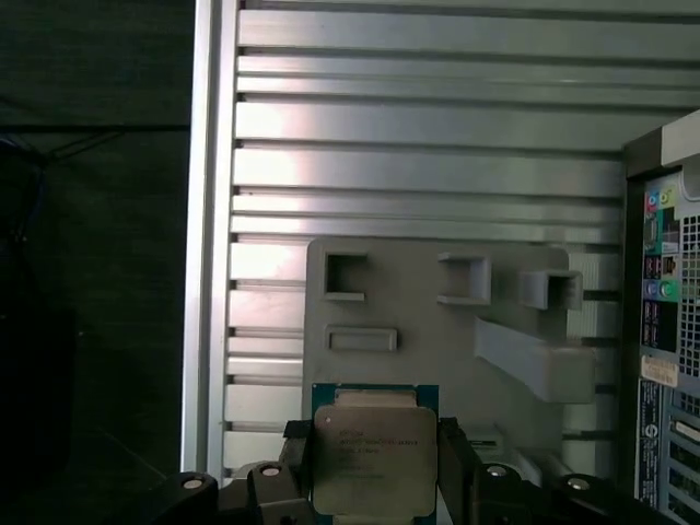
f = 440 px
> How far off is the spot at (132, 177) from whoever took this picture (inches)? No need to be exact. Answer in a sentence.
Relative to the camera, the spot at (132, 177) sits at a depth of 48 inches.
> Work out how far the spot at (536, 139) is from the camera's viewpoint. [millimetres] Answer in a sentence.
The camera is separated from the spot at (536, 139) by 367 millimetres.
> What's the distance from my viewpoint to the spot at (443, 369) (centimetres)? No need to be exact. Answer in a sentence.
The z-distance from the camera to the spot at (443, 369) is 36 centimetres.
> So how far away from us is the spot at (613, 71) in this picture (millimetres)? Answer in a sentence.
The depth of the spot at (613, 71) is 368 millimetres.
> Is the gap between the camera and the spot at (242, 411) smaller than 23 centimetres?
nope
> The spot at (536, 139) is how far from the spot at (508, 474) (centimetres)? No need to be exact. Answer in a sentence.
The Euclidean distance from the spot at (508, 474) to the spot at (536, 139) measures 33 centimetres.
